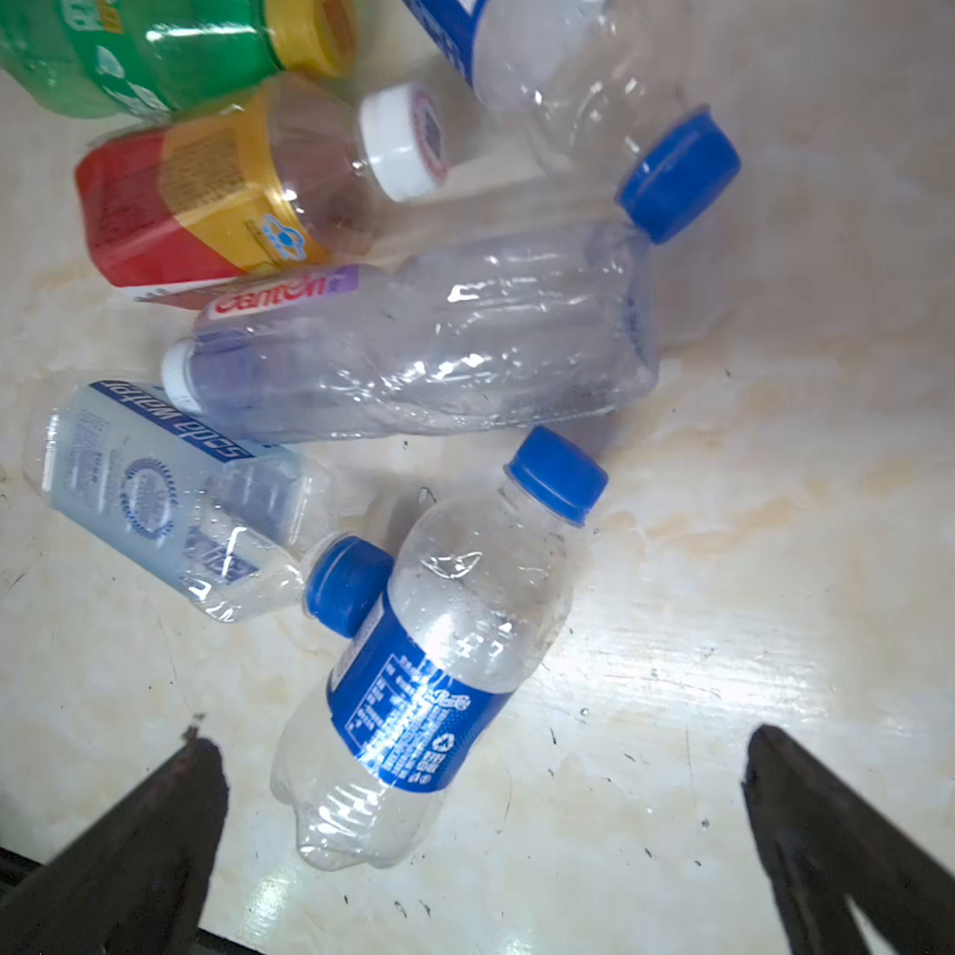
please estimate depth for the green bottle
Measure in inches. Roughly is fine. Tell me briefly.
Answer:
Along the camera's viewing axis, the green bottle is 7 inches out.
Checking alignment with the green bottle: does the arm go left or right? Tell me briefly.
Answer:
To bring the tool in line with the green bottle, nudge it left.
